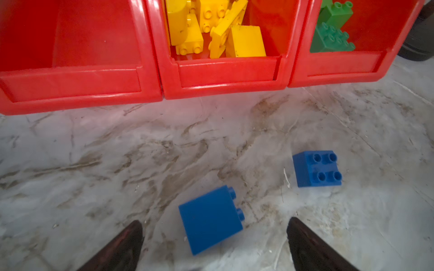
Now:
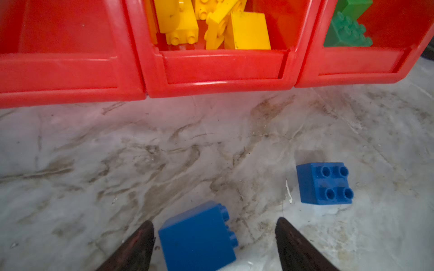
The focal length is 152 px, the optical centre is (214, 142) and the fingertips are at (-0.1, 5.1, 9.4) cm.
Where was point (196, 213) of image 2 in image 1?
[208, 193]
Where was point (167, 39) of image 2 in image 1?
[177, 50]
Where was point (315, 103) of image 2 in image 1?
[307, 101]
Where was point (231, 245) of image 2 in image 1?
[239, 218]
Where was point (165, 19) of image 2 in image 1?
[176, 34]
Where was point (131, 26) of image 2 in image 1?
[154, 42]
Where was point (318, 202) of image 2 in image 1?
[311, 184]
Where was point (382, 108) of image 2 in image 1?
[368, 104]
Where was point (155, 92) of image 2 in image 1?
[171, 94]
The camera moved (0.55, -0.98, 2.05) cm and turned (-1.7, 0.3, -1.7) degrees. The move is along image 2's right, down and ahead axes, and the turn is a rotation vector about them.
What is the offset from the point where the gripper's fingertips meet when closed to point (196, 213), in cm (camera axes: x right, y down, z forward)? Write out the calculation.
Match in image 1: (208, 193)
Lens distortion: small
With the camera's turn undone = (208, 193) rotated by (1.7, -0.3, 1.7) degrees = (206, 188)
Shift in y = 188 - 213 = -25 px
Pixels from centre = 188 - 142 = 46 px
Depth = (focal length * move down - pixels from centre * move ahead) / shift = (152 * (-0.98) - 46 * 2.05) / (-25) = (-148.96 - 94.3) / (-25) = -243.26 / (-25) = 9.7 cm
Right of the camera ≈ -1.2 cm
Down from the camera ≈ 4.2 cm
From the fingertips = (right, down, depth) - fingertips = (-1.2, 4.2, 9.7) - (-0.1, 5.1, 9.4) = (-1.1, -0.9, 0.3) cm
If I closed now, would that point be between the fingertips? maybe
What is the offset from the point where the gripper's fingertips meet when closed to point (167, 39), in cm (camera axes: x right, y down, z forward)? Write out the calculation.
Match in image 1: (177, 50)
Lens distortion: small, but non-square pixels can throw off triangulation
Depth ≈ 14.7 cm
Right of the camera ≈ -4.5 cm
Down from the camera ≈ -9.4 cm
From the fingertips = (right, down, depth) - fingertips = (-4.5, -9.4, 14.7) - (-0.1, 5.1, 9.4) = (-4.4, -14.5, 5.3) cm
If I closed now, would that point be between the fingertips? no
